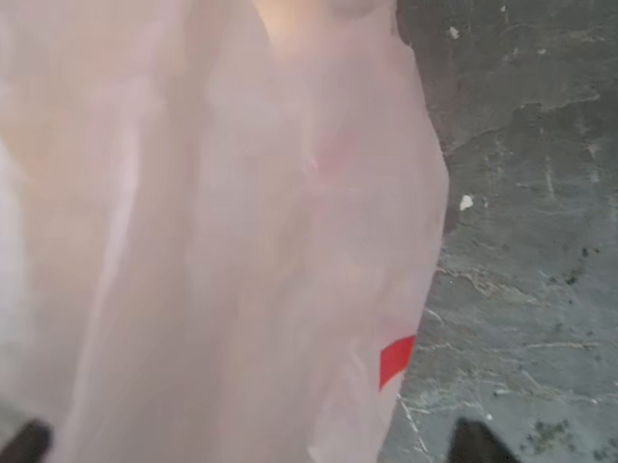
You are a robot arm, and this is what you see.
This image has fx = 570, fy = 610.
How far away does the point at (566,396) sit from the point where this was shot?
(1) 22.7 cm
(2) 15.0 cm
(1)
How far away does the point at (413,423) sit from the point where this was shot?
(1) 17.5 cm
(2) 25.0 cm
(2)
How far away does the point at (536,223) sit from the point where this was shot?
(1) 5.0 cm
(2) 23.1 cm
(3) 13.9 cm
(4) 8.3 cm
(2)
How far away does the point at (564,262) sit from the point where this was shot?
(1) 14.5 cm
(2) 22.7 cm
(2)
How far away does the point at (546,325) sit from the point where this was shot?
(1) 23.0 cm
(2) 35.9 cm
(1)
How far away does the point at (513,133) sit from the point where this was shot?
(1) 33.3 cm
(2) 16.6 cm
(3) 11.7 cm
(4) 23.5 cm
(4)
